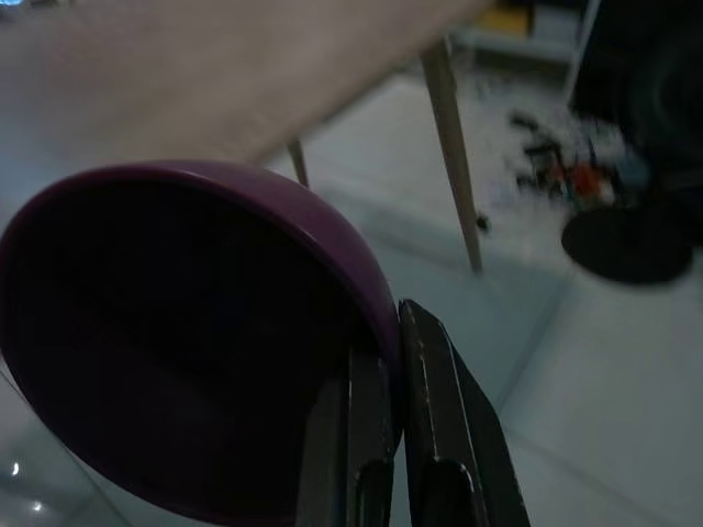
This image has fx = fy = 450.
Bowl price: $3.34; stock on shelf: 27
Question: What distance separates the point at (431, 361) from the camera?
Answer: 7.9 centimetres.

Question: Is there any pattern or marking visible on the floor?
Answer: The floor is pale with straight lines running across it, like the joins between large tiles.

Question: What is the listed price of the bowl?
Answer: $3.34

Question: Now determine: the purple bowl at (188, 340) or the point at (229, 191), which is farther from the camera?
Answer: The purple bowl at (188, 340).

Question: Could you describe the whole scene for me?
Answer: A dark gripper has hold of the rim of a purple bowl in a dimly lit room. Behind it are a wooden-looking tabletop with slanted legs and a pale tiled floor. Further back on the right, there is a blurry jumble of small dark and reddish things near a dark object with a round base.

Question: how far apart the purple bowl at (188, 340) and the point at (431, 361)
Answer: 9.3 centimetres.

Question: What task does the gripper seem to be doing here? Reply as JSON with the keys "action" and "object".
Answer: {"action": "holding by the rim", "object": "purple bowl"}

